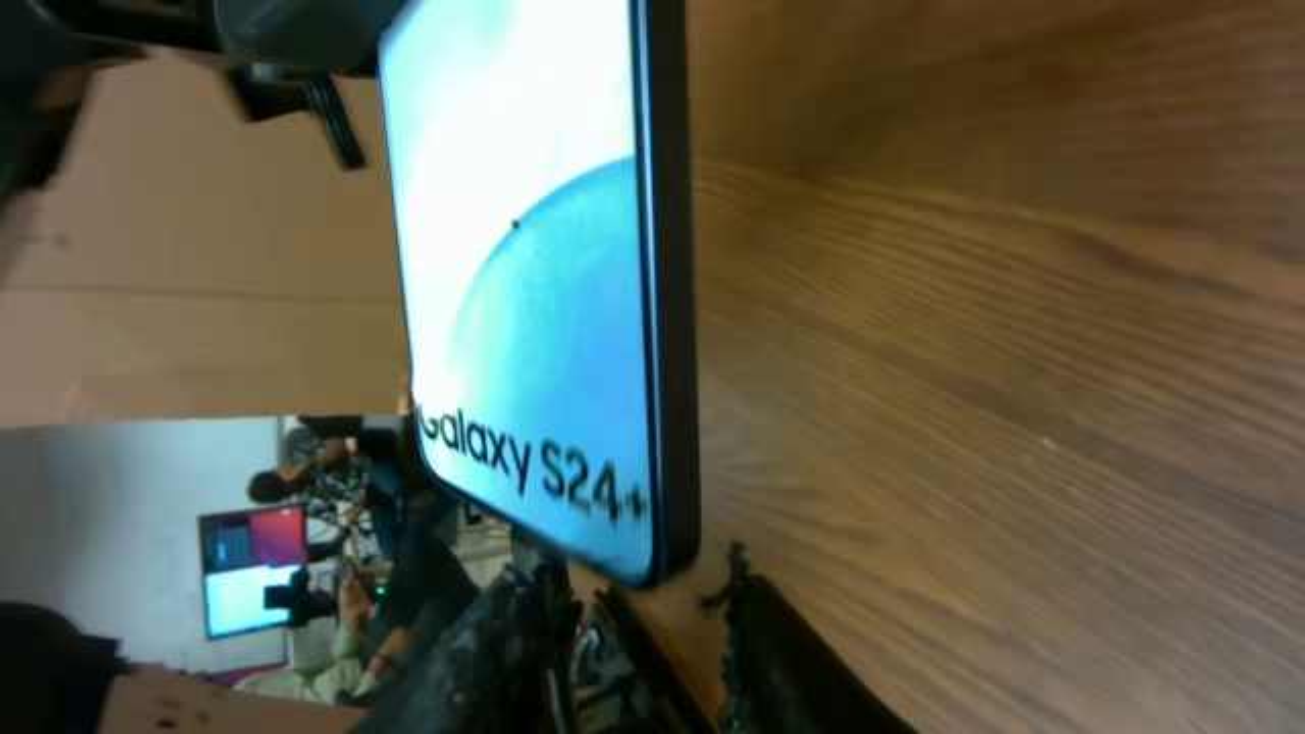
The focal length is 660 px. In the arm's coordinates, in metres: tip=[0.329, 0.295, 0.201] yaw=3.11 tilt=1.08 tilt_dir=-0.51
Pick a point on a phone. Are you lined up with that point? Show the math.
Phone: at (533, 88)
Going straight down, the gripper lands at: (1229, 476)
Gap right in the picture: about -0.002 m
Gap up in the picture: about 0.072 m
Picture right, in the arm's axes = (cos(yaw), sin(yaw)) = (cos(3.11), sin(3.11)) = (-1.000, 0.032)
Picture up, in the arm's axes = (-sin(yaw), cos(yaw)) = (-0.032, -1.000)
Move = gap right * picture right + gap up * picture up = -0.002 * (-1.000, 0.032) + 0.072 * (-0.032, -1.000) = (0.000, -0.072) m
Target = tip + move = (0.329, 0.295) + (0.000, -0.072) = (0.329, 0.223) m
Length of the move = sqrt(0.000^2 + (-0.072)^2) = 0.072 m
Lined up (within 0.02 m)? 0.072 >= 0.02, so no
